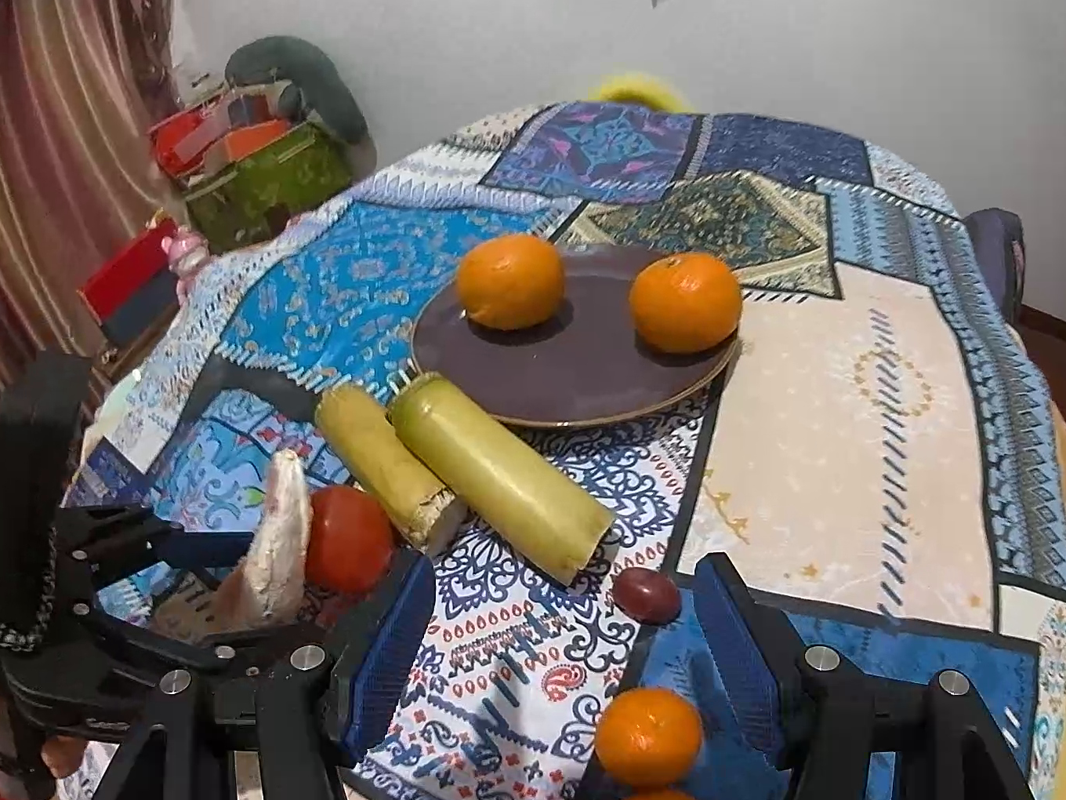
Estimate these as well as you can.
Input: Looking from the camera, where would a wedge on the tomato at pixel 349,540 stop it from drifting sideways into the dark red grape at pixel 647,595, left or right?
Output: right
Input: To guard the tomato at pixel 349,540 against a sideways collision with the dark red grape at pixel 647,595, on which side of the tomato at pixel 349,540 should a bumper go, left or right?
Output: right
